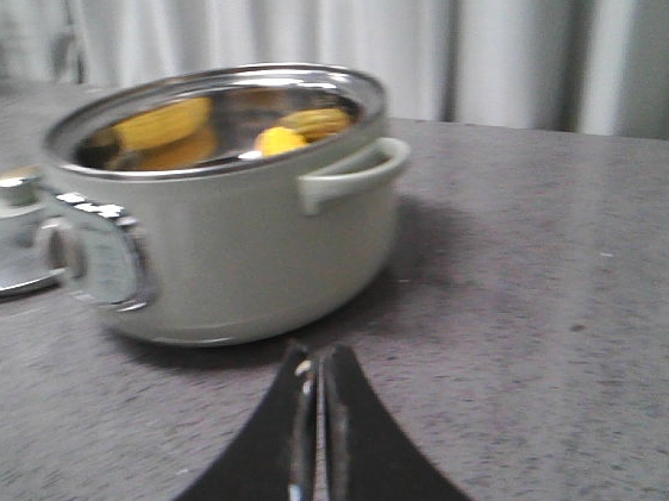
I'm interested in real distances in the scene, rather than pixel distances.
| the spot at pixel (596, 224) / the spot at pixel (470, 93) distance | 27cm |
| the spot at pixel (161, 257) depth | 33cm |
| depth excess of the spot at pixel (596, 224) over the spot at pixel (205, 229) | 17cm |
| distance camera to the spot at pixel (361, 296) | 42cm |
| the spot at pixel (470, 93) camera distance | 69cm |
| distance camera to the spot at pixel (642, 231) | 47cm |
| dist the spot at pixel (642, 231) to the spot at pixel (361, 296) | 23cm |
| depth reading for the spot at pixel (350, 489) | 7cm |
